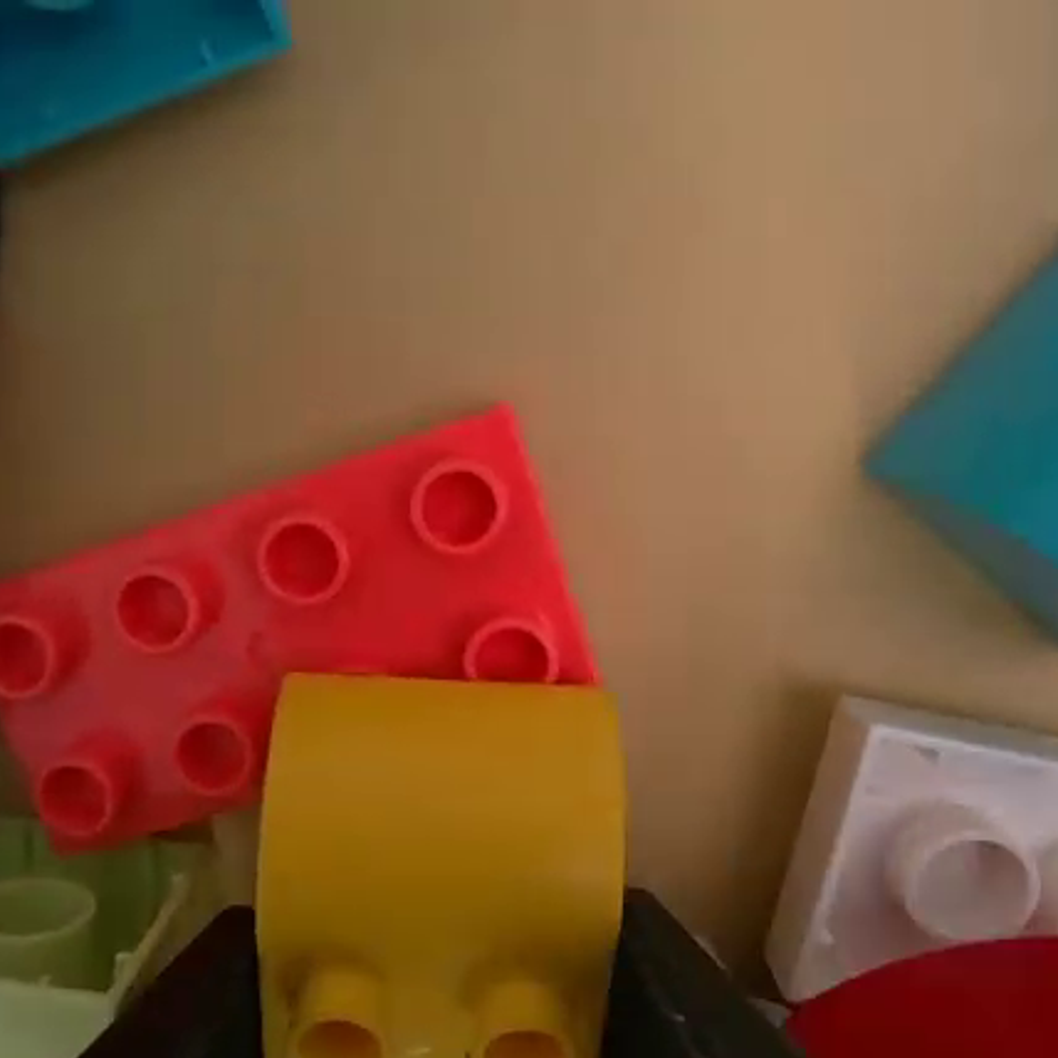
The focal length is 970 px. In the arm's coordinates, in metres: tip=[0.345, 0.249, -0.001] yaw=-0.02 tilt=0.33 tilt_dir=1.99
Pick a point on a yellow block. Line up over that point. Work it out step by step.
Yellow block: at (443, 802)
Spot straight below the gripper: (436, 952)
Gap right in the picture ≈ 0.002 m
Gap up in the picture ≈ 0.018 m
Picture right, in the arm's axes = (cos(yaw), sin(yaw)) = (cos(-0.02), sin(-0.02)) = (1.000, -0.020)
Picture up, in the arm's axes = (-sin(yaw), cos(yaw)) = (0.020, 1.000)
Move = gap right * picture right + gap up * picture up = 0.002 * (1.000, -0.020) + 0.018 * (0.020, 1.000) = (0.002, 0.018) m
Target = tip + move = (0.345, 0.249) + (0.002, 0.018) = (0.347, 0.267) m
Length of the move = sqrt(0.002^2 + 0.018^2) = 0.018 m
Lined up before the move (within 0.02 m)? 0.018 < 0.02, so yes
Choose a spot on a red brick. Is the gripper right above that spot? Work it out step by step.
Red brick: at (250, 621)
Spot straight below the gripper: (436, 952)
Gap right in the picture ≈ -0.020 m
Gap up in the picture ≈ 0.032 m
Picture right, in the arm's axes = (cos(yaw), sin(yaw)) = (cos(-0.02), sin(-0.02)) = (1.000, -0.020)
Picture up, in the arm's axes = (-sin(yaw), cos(yaw)) = (0.020, 1.000)
Move = gap right * picture right + gap up * picture up = -0.020 * (1.000, -0.020) + 0.032 * (0.020, 1.000) = (-0.019, 0.032) m
Target = tip + move = (0.345, 0.249) + (-0.019, 0.032) = (0.326, 0.281) m
Length of the move = sqrt((-0.019)^2 + 0.032^2) = 0.037 m
Lined up (within 0.02 m)? 0.037 >= 0.02, so no
